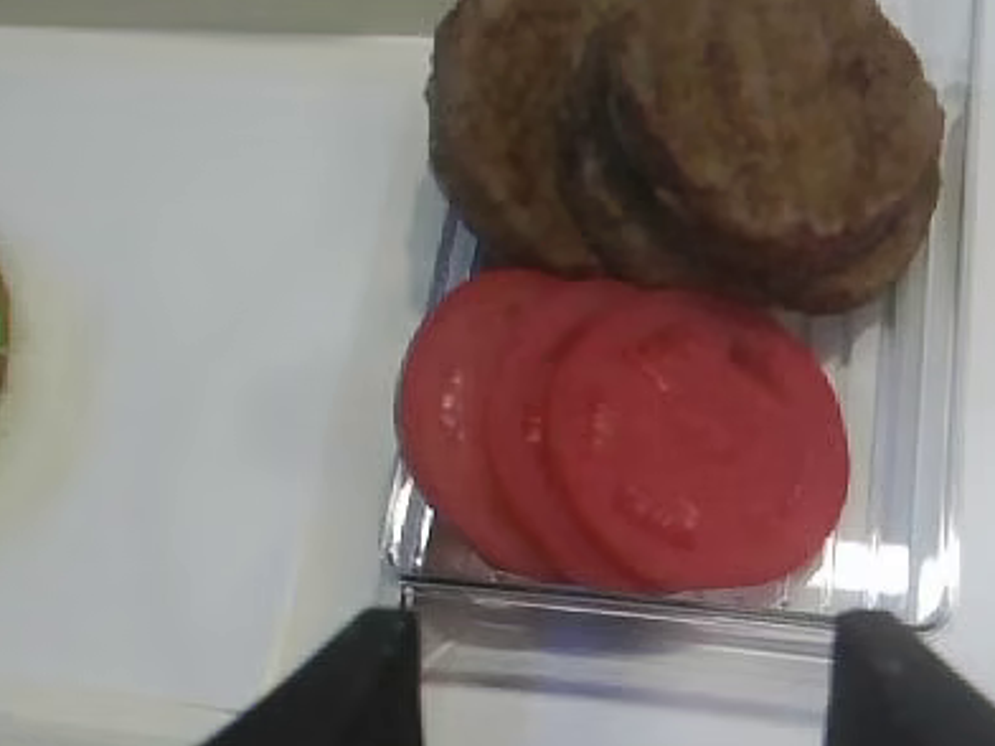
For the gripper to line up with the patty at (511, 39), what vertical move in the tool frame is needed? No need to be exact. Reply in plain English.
That's 47 millimetres up, gripper frame.

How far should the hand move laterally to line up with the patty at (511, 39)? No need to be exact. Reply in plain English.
29 millimetres left, roughly.

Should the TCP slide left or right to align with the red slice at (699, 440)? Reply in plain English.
For the red slice at (699, 440), it's right.

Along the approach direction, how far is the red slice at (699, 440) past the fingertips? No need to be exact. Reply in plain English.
Around 187 millimetres to go.

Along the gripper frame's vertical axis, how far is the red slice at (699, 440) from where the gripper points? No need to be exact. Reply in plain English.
You'd move 46 millimetres down.

